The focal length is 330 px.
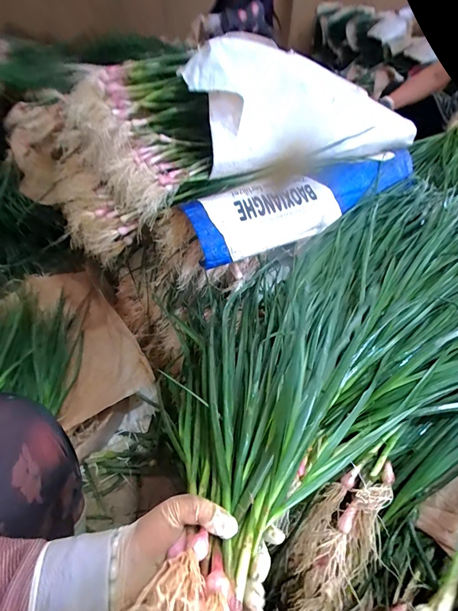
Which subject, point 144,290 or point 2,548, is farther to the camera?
point 144,290

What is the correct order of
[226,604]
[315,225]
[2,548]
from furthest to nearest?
[315,225] → [2,548] → [226,604]

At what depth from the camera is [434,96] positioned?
1.20m

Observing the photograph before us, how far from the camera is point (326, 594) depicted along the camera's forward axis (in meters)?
0.36

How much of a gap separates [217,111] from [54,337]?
0.69 meters

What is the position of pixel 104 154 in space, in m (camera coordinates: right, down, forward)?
(-0.229, -0.277, 0.609)

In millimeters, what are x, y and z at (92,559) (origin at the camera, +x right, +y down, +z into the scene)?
(-109, 203, 265)

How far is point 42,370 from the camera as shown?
80.1cm

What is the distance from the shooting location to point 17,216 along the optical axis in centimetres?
100.2

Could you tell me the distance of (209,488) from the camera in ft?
1.00

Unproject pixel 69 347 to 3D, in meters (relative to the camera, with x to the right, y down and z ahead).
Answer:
(-0.411, 0.107, 0.855)

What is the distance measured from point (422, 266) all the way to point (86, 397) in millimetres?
681

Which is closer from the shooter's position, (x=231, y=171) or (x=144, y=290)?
(x=231, y=171)

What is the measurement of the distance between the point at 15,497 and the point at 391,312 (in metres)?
0.49

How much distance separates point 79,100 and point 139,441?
0.66 metres

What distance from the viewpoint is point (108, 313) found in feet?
2.81

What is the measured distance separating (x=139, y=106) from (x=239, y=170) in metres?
0.20

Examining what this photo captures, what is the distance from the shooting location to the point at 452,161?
1007 millimetres

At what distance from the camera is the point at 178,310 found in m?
0.63

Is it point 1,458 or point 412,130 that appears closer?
point 1,458

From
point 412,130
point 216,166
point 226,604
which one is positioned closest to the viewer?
point 226,604

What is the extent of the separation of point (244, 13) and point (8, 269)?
6.282ft

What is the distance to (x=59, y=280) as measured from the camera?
1.02 m
